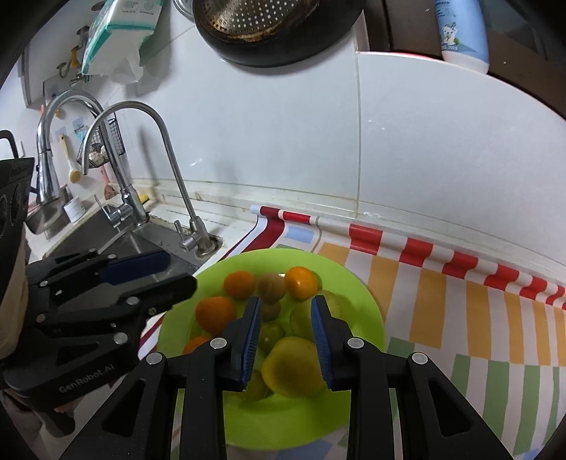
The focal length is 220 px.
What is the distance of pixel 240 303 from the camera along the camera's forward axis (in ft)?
0.73

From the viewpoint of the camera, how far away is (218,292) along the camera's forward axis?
23.4cm

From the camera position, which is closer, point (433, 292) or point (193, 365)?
point (193, 365)

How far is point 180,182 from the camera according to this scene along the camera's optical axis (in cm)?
27.0

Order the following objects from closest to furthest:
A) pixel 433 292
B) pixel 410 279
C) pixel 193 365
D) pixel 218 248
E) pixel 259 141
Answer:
pixel 193 365 → pixel 433 292 → pixel 410 279 → pixel 259 141 → pixel 218 248

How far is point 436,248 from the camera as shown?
0.704 feet

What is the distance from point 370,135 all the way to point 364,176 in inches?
2.05

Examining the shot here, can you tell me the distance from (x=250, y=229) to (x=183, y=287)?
0.23m

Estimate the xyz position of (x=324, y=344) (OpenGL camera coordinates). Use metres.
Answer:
(0.016, -0.042, -0.084)

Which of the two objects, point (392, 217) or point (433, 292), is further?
point (392, 217)

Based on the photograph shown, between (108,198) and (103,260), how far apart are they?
33.92 inches

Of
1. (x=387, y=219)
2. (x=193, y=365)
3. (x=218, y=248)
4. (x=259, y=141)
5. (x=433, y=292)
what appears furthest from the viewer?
(x=218, y=248)

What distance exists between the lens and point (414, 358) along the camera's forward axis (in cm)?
6.3

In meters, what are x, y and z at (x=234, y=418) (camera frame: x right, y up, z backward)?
(-0.040, -0.137, -0.127)

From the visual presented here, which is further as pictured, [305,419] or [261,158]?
[261,158]

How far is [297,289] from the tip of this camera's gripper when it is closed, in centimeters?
8.6

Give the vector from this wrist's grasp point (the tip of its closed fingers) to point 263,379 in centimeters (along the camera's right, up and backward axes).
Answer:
(-1.9, -6.8, -1.6)

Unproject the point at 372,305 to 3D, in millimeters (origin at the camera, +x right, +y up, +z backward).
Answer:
(84, -60, -194)

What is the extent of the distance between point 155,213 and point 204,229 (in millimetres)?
249

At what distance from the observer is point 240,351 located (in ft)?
0.25

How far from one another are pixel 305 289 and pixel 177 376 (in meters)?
0.16

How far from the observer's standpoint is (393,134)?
0.19 meters

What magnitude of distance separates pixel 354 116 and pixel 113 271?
0.870ft

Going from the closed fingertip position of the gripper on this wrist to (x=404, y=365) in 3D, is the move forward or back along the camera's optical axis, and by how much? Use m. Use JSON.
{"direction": "back", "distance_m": 0.063}

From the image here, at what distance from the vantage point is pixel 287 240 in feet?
1.04

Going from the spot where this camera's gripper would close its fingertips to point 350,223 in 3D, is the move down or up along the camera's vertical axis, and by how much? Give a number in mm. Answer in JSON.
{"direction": "up", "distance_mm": 61}

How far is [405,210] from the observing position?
0.24m
